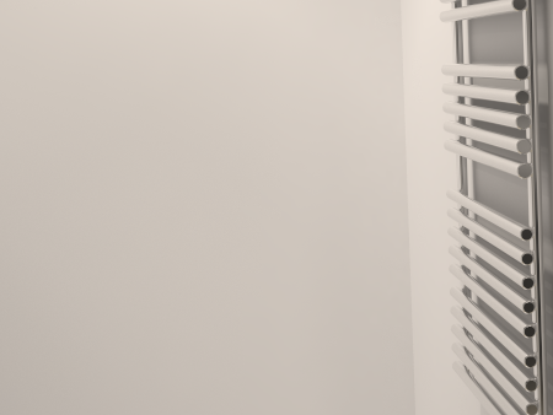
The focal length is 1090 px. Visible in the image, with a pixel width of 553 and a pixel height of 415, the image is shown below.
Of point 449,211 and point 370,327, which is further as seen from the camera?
point 370,327

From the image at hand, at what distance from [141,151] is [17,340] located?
526 millimetres

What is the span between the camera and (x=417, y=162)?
2510 millimetres

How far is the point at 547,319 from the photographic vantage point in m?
1.59

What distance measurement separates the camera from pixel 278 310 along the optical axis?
2.67 metres

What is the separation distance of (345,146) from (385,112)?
0.13m

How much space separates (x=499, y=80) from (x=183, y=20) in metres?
1.03

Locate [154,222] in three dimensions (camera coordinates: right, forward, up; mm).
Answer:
(-288, 2627, -34)

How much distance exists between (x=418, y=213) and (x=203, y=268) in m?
0.53

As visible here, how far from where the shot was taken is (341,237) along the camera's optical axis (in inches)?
105

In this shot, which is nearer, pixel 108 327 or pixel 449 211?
pixel 449 211

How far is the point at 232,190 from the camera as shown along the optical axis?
263 centimetres

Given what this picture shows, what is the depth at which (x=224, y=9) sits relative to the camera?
2567mm

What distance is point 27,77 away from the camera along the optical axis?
8.41 feet

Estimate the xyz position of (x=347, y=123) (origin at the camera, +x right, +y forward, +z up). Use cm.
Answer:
(17, 263, 20)

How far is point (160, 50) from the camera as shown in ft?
8.44

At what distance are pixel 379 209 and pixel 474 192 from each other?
0.69 metres

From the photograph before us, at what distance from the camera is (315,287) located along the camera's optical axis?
2.67 m

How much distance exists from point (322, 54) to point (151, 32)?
0.41m

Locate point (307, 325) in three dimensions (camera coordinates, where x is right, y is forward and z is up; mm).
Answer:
(78, 2685, -286)

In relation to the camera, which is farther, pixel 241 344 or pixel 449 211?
pixel 241 344
